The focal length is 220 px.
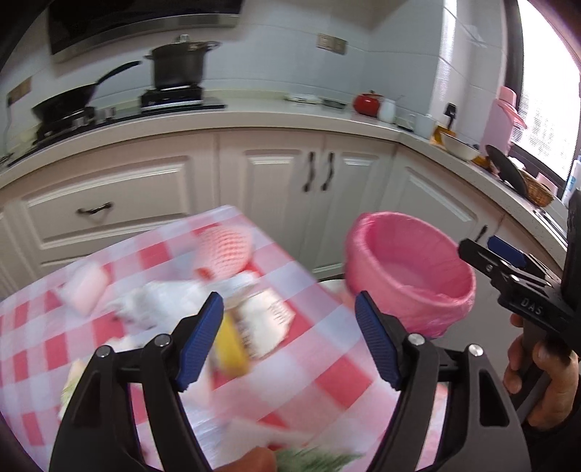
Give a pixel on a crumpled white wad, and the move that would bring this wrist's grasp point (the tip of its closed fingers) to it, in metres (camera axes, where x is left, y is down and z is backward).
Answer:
[156, 301], offset (0.142, 0.033, -0.074)

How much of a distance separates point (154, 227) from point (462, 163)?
878 mm

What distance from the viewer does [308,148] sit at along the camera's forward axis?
23.35 inches

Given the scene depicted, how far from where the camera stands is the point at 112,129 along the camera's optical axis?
334 millimetres

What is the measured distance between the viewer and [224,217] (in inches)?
18.02

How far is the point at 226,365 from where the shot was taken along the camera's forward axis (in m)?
0.18

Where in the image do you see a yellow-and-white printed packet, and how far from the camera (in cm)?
(254, 328), 22.9 cm

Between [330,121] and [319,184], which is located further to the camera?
[319,184]

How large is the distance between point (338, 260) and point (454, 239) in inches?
21.36

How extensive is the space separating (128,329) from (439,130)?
3.546 ft

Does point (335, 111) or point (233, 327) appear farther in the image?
point (335, 111)

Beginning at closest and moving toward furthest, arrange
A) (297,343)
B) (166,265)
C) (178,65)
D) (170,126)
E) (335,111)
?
1. (297,343)
2. (166,265)
3. (170,126)
4. (178,65)
5. (335,111)

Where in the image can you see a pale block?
(85,285)

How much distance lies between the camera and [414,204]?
2.199ft

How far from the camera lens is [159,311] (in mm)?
203

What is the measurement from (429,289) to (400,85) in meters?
0.95

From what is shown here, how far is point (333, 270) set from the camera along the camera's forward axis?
3.378 feet

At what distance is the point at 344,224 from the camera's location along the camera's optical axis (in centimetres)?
85.7

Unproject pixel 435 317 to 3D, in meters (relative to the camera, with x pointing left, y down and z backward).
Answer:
(-0.204, 0.109, -0.249)

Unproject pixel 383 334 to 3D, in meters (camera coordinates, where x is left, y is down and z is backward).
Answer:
(-0.039, 0.040, -0.081)
